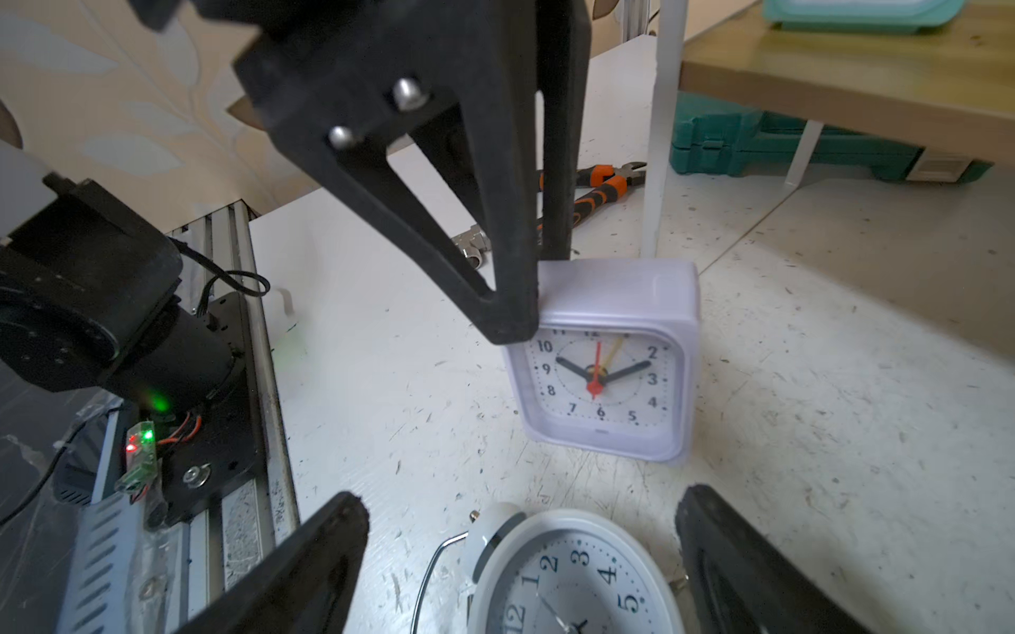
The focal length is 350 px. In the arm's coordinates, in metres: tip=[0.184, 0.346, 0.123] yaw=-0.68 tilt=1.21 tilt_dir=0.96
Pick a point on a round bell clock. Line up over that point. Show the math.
Round bell clock: at (570, 581)
Going straight down, the gripper lands at: (548, 564)
Error right in the image ≈ 0.009 m
Error up in the image ≈ -0.004 m
Image right, in the arm's axes = (cos(yaw), sin(yaw)) = (cos(-0.68), sin(-0.68)) = (0.778, -0.629)
Image up, in the arm's axes = (-sin(yaw), cos(yaw)) = (0.629, 0.778)
Move = error right × image right + error up × image up = 0.009 × (0.778, -0.629) + (-0.004) × (0.629, 0.778) = (0.004, -0.009) m
Goal = tip + move = (0.184, 0.346) + (0.004, -0.009) = (0.188, 0.337) m
Distance to move = √(0.004² + (-0.009)²) = 0.010 m
Already lined up (within 0.02 m)? 0.010 < 0.02, so yes
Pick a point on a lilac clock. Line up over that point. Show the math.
Lilac clock: at (609, 373)
Going straight down, the gripper lands at: (548, 564)
Error right in the image ≈ 0.030 m
Error up in the image ≈ 0.038 m
Image right, in the arm's axes = (cos(yaw), sin(yaw)) = (cos(-0.68), sin(-0.68)) = (0.778, -0.629)
Image up, in the arm's axes = (-sin(yaw), cos(yaw)) = (0.629, 0.778)
Move = error right × image right + error up × image up = 0.030 × (0.778, -0.629) + 0.038 × (0.629, 0.778) = (0.047, 0.011) m
Goal = tip + move = (0.184, 0.346) + (0.047, 0.011) = (0.231, 0.357) m
Distance to move = √(0.047² + 0.011²) = 0.048 m
Already lined up (within 0.02 m)? 0.048 ≥ 0.02, so no
